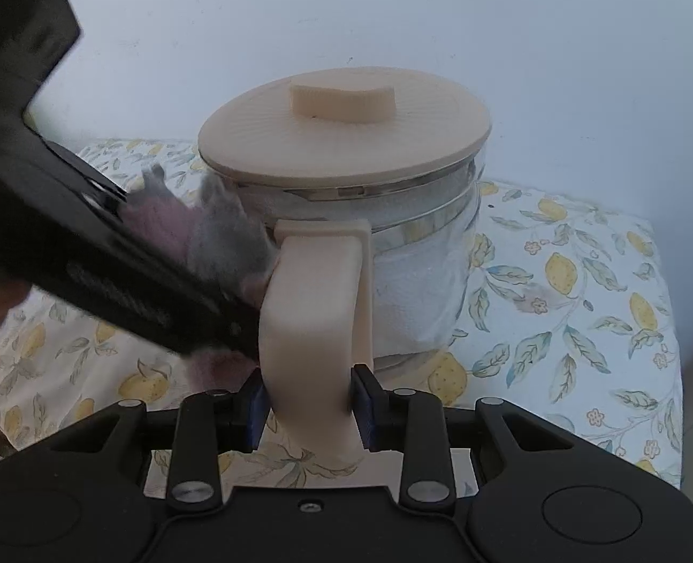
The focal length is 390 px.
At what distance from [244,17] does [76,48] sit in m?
0.415

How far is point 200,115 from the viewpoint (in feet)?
1.822

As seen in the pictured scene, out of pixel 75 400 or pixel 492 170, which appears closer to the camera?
pixel 75 400

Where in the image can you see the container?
[422, 257]

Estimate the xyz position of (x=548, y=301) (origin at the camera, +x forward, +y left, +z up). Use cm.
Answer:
(30.3, -16.8, -1.6)

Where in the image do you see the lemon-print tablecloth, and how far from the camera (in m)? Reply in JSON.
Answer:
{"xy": [583, 300], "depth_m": 0.298}

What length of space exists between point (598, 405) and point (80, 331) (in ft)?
1.457

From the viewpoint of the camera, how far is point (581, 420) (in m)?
0.231

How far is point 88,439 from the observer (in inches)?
2.68

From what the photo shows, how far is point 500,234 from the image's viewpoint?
36.4 cm

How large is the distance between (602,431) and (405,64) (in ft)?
1.294

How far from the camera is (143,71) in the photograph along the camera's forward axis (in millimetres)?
531

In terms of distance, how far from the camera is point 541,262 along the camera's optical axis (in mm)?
333

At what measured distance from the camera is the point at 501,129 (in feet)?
1.309

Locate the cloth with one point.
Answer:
(207,231)

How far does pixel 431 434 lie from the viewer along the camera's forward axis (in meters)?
0.077

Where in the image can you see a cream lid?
(347, 128)

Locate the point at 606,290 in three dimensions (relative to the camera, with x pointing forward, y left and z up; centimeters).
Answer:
(30.1, -23.0, -0.7)

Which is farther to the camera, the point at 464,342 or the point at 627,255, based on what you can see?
the point at 627,255

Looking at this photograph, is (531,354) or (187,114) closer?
(531,354)

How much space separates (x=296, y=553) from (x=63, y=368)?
1.150 ft

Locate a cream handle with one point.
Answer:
[315,300]
